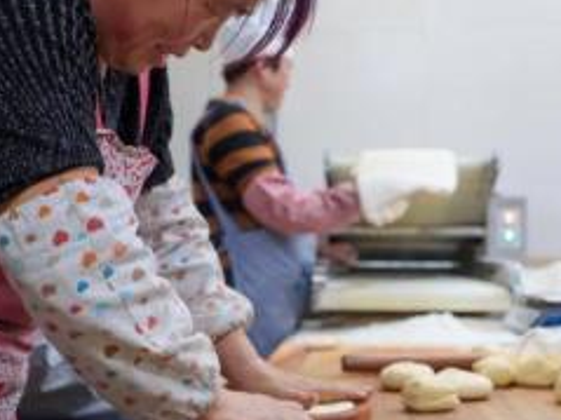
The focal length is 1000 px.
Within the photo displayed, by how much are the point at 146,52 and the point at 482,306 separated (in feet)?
5.72

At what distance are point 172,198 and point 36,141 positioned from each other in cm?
67

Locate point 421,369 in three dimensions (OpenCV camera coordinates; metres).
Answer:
(0.25, 0.28, 1.74)

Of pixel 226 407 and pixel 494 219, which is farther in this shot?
pixel 494 219

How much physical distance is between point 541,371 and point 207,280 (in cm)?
66

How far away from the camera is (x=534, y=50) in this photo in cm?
424

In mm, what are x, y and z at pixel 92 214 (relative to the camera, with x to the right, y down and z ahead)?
(-188, 5, 1010)

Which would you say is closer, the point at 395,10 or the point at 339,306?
the point at 339,306

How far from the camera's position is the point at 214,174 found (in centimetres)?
285

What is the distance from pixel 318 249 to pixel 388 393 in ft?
5.01

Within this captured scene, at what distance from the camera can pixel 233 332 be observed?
164 centimetres

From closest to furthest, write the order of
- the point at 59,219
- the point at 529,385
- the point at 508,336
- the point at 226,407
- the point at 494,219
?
the point at 59,219
the point at 226,407
the point at 529,385
the point at 508,336
the point at 494,219

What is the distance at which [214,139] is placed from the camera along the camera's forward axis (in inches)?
110

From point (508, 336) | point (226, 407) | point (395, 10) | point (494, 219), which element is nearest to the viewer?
point (226, 407)

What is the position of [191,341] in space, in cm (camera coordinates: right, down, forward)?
(-10, 14, 110)

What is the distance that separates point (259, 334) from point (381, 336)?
0.54 metres

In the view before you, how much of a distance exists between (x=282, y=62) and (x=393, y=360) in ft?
4.61

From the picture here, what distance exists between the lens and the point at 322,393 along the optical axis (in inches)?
62.0

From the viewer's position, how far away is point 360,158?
3.12 metres

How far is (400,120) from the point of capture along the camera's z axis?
430cm

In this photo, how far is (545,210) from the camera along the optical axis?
4229mm

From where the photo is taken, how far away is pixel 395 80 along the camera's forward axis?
14.1ft

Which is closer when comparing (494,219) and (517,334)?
(517,334)
